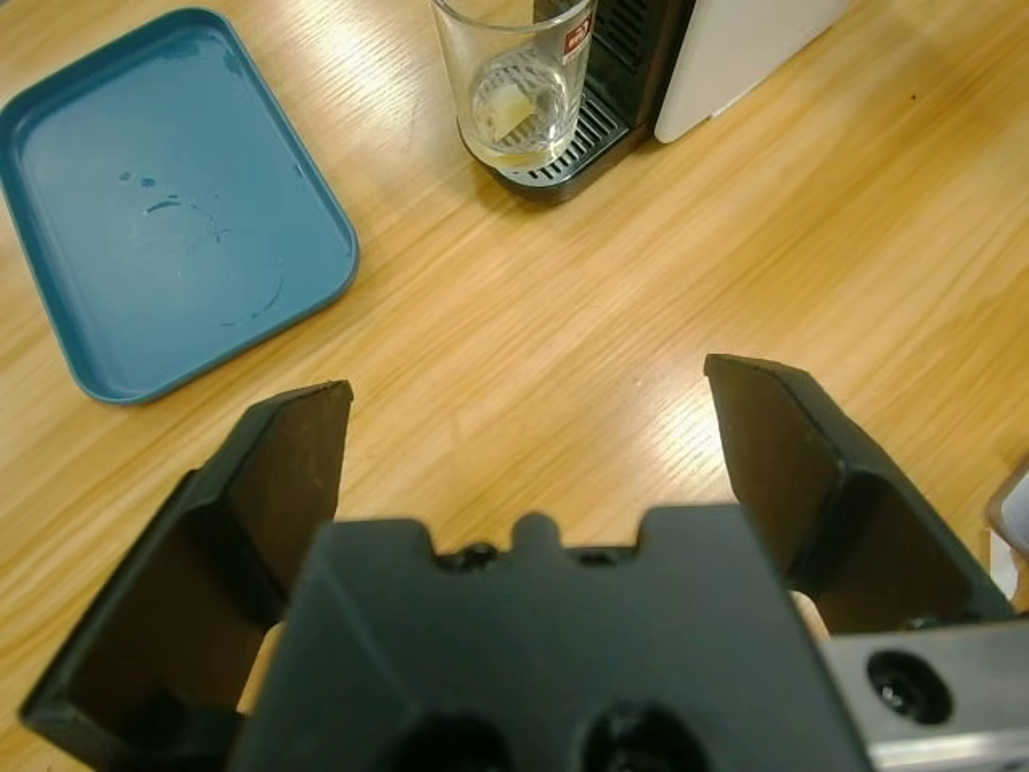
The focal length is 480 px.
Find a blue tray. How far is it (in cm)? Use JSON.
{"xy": [184, 232], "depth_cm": 28.1}
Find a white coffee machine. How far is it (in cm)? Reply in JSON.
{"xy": [669, 60], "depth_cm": 23.5}
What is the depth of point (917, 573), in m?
0.07
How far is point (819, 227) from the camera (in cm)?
28.7
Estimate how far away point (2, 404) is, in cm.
26.0
